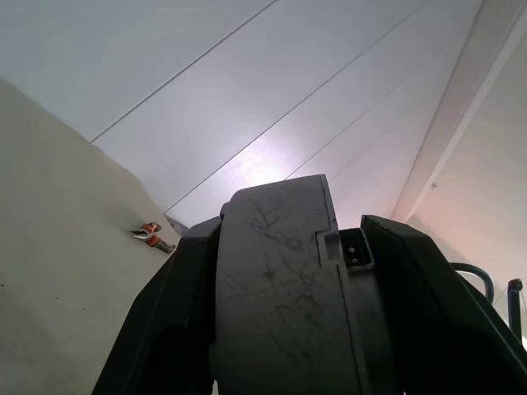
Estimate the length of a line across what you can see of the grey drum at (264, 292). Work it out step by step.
Actual span ≈ 2.8 cm
Opposite edges: (216, 298), (345, 284)
Span in the image = sqrt((345 - 216)^2 + (298 - 284)^2) = 130 px
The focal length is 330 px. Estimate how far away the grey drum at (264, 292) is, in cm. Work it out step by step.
Distance from the camera = focal length * actual span / span in the image = 330 * 2.8 / 130 = 7.1 cm
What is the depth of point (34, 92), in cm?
57.8
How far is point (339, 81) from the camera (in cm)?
97.6
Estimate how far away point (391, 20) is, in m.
0.916
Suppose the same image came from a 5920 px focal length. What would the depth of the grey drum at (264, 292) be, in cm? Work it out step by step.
Distance from the camera = focal length * actual span / span in the image = 5920 * 2.8 / 130 = 127.5 cm
